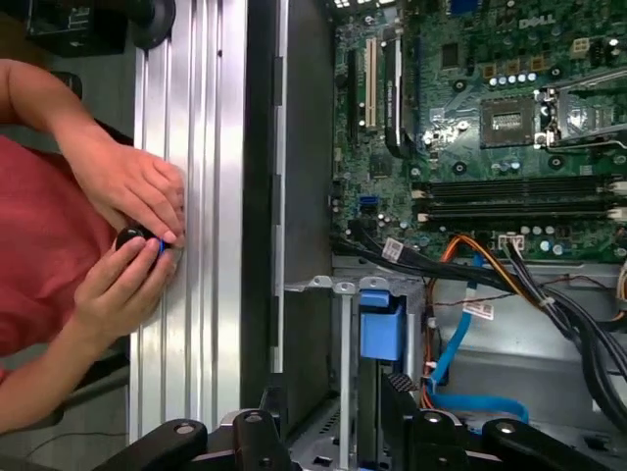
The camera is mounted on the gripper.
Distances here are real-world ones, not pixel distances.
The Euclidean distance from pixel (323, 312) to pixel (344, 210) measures 10.3 centimetres.
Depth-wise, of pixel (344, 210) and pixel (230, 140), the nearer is pixel (344, 210).
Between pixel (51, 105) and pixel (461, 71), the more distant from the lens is pixel (51, 105).
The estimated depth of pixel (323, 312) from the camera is 38.3 centimetres.
